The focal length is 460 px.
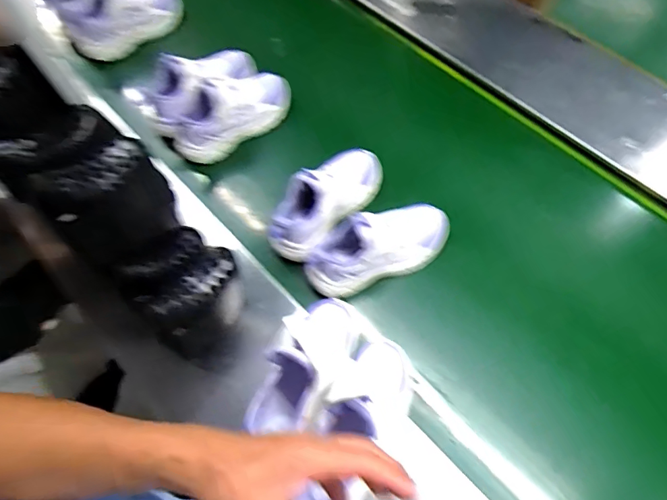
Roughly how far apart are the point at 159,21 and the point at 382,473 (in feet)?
3.44

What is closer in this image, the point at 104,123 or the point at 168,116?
the point at 104,123

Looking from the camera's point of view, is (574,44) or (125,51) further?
(125,51)

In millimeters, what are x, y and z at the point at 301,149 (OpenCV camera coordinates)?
(-86, -274, 1265)

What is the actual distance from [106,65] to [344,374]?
83.0cm

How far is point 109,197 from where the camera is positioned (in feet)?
1.86

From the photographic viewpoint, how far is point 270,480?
320 millimetres

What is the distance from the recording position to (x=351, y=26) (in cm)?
111.8

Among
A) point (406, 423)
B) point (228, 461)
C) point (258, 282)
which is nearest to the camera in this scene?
point (228, 461)

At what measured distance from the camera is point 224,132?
848 millimetres

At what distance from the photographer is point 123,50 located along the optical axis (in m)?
1.01

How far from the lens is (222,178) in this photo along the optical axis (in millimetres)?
900

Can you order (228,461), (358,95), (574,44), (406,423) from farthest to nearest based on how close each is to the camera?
(358,95)
(574,44)
(406,423)
(228,461)

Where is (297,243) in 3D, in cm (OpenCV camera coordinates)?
(-5.4, -1.0, 72.4)

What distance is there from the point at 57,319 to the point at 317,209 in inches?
36.48

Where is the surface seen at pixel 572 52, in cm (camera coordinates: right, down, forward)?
(50.2, -41.6, 91.7)

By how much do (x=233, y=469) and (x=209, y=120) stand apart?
644 mm

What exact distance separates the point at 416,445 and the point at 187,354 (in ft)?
1.11

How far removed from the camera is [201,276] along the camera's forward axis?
0.58 meters

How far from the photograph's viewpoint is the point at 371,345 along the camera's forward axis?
631 millimetres

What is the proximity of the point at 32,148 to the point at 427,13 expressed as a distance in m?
0.81

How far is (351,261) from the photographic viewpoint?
66.5cm

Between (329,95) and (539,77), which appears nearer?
(539,77)
